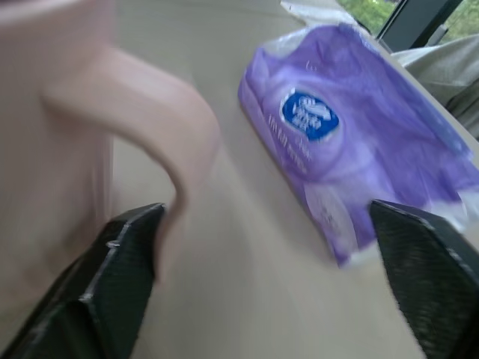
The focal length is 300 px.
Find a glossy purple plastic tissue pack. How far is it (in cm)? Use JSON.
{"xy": [359, 143], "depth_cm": 15.5}
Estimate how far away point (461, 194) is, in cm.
15.6
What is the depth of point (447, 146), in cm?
16.1
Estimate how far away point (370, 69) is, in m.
0.18
